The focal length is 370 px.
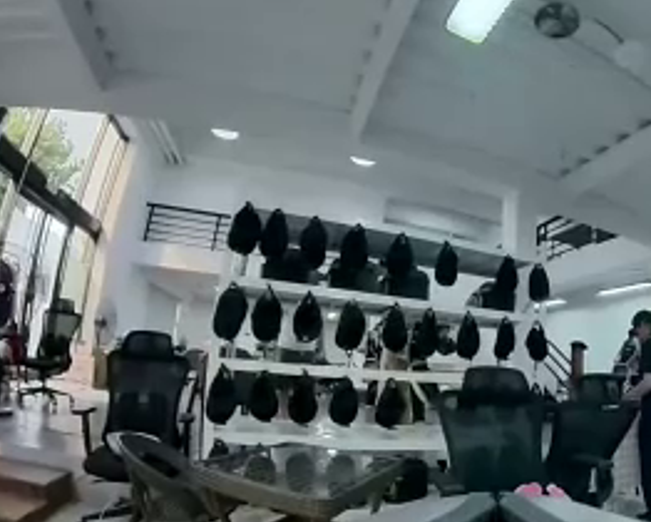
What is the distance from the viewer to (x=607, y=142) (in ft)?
7.375

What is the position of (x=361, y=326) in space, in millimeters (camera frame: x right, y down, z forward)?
(176, 341, 1980)

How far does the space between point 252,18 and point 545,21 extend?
1.630m

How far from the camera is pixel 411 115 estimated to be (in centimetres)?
270.6

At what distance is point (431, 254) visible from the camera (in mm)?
2199

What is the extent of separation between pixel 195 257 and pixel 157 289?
1260mm

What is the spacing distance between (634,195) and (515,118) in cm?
163.1

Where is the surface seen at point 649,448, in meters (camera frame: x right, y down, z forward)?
(1.989, 1.237, 1.605)

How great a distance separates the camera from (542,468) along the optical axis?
1294mm

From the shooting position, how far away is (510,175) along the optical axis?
2860 millimetres

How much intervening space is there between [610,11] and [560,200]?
6.091 feet

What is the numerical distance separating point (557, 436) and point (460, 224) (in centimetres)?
600.6

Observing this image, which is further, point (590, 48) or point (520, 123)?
point (520, 123)

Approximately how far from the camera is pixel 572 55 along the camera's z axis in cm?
170.2

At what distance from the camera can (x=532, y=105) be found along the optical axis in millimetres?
2195

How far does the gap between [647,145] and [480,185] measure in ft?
4.501

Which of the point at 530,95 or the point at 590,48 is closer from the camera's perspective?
the point at 590,48

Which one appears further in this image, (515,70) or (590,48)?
(515,70)

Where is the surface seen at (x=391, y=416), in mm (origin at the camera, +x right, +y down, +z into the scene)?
(305, 814, 1882)

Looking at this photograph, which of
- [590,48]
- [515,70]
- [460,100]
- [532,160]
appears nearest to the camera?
[590,48]

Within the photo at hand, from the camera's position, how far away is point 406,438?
182.3 cm

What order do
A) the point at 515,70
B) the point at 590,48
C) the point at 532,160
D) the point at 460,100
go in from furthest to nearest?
1. the point at 532,160
2. the point at 460,100
3. the point at 515,70
4. the point at 590,48

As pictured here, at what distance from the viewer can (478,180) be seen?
2904mm
